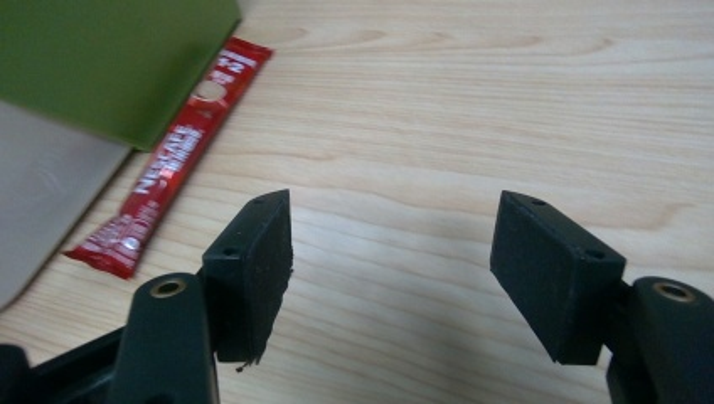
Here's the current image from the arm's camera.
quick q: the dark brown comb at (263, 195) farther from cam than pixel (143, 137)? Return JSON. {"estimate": null}
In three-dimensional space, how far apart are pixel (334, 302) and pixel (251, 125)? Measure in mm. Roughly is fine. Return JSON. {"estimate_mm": 104}
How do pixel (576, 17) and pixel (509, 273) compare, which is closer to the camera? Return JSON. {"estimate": "pixel (509, 273)"}
